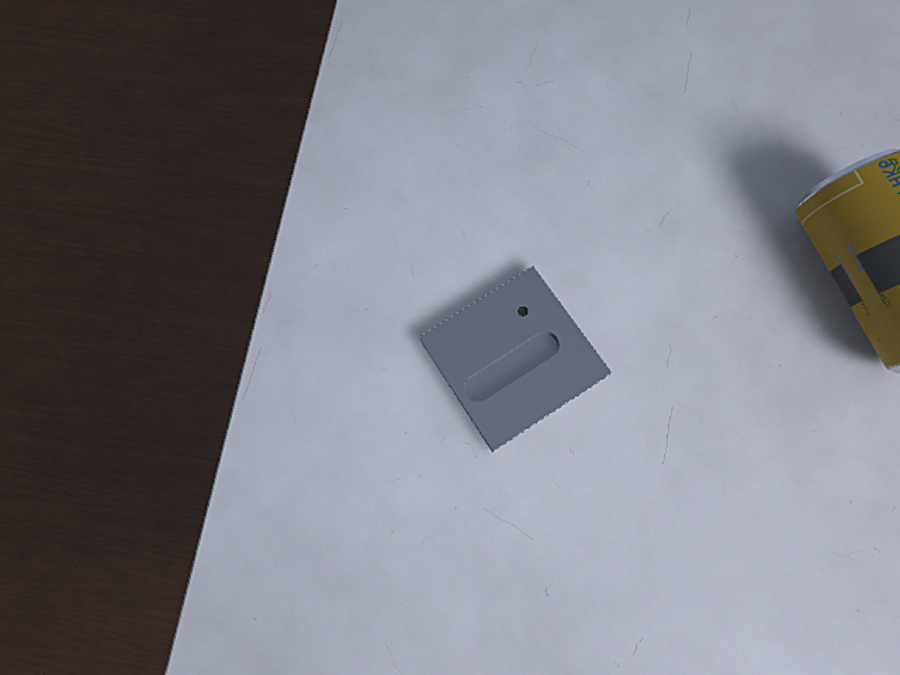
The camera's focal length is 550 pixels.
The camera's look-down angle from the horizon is 75 degrees.
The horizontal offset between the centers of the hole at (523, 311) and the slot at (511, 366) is 3.8 cm.
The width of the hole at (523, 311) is 0.7 cm.
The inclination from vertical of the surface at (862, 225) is 39 degrees.
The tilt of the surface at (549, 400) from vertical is 90 degrees.
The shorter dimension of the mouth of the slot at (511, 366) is 1.8 cm.
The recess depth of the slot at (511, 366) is 0.6 cm.
